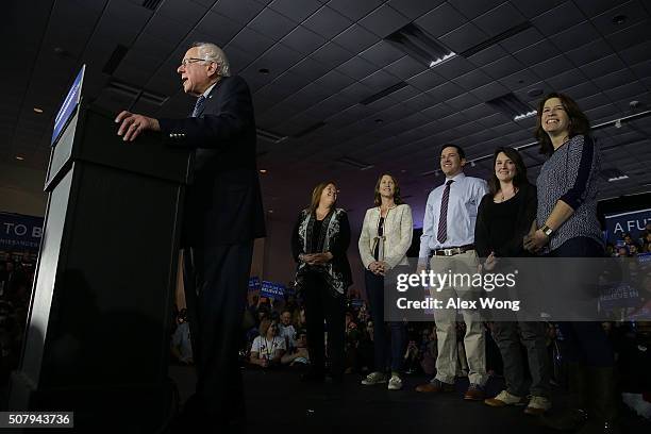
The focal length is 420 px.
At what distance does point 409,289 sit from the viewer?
9.75 ft

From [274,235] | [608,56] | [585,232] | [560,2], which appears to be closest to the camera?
[585,232]

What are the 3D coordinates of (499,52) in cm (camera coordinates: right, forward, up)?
(221, 538, 209)

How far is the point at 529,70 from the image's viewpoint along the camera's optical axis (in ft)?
18.8

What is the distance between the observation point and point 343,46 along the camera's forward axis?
5.36m

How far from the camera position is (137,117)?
3.61ft

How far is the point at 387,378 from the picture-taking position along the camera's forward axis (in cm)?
288

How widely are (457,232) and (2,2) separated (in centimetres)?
552

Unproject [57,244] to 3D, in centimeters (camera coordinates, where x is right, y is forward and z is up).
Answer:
(-64, 102, -7)

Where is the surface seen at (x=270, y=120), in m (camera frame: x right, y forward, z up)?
(-0.95, 7.37, 1.67)

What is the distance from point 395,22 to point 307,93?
195cm

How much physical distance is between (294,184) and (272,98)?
13.4ft

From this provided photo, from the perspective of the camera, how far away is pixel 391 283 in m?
2.84

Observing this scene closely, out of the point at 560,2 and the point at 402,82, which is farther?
the point at 402,82

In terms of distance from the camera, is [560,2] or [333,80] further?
[333,80]

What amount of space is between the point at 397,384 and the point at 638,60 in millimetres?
5558

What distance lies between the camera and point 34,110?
7195 millimetres

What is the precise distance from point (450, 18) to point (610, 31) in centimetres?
190

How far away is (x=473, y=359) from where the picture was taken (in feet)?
7.54

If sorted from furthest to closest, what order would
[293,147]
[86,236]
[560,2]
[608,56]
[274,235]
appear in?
[274,235], [293,147], [608,56], [560,2], [86,236]

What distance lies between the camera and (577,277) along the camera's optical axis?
144cm

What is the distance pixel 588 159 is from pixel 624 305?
11.1ft

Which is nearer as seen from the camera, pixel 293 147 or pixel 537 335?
pixel 537 335
